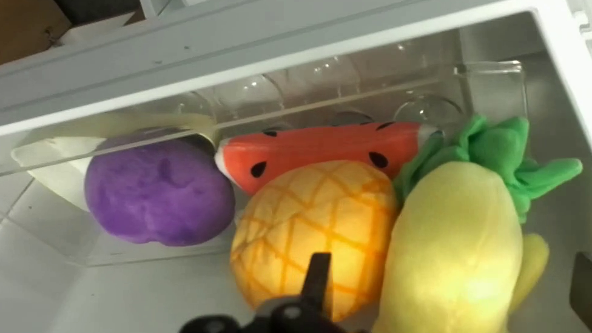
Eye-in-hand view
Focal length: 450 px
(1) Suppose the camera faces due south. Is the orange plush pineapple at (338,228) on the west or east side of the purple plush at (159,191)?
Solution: west
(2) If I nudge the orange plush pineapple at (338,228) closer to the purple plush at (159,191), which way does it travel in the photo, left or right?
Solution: left
